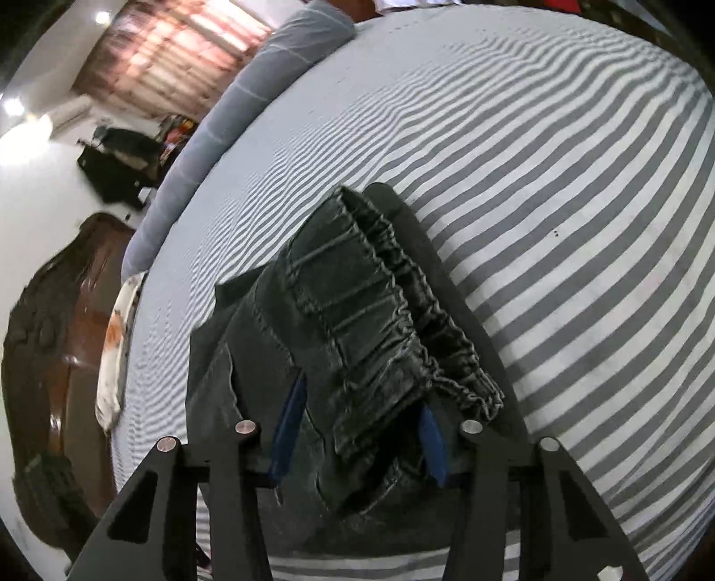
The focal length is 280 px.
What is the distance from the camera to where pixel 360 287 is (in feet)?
0.39

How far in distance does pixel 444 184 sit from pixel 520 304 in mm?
94

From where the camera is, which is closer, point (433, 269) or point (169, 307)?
point (433, 269)

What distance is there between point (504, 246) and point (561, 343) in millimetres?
57

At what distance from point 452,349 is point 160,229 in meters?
1.22

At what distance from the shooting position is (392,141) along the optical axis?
0.694ft

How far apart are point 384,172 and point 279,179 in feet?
0.61

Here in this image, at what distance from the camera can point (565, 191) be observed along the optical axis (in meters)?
0.11

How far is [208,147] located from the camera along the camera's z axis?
77.0cm

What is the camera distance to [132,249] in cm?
96.6

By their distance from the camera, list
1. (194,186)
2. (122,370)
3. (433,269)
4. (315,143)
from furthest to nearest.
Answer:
(194,186) → (122,370) → (315,143) → (433,269)

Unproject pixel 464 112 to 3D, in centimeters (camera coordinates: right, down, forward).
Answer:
(9.0, -15.5, 17.3)

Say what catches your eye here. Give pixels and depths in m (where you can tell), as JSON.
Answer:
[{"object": "brown wooden headboard", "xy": [58, 313]}, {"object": "gathered waistband", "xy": [375, 339], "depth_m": 0.107}]

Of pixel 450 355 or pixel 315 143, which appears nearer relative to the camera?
pixel 450 355

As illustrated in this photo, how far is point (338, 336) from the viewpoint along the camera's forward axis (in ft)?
0.39

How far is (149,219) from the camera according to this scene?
901 millimetres

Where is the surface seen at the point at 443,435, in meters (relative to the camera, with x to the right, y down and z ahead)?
(0.026, 0.039, 0.071)

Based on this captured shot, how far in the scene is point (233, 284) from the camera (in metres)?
0.24
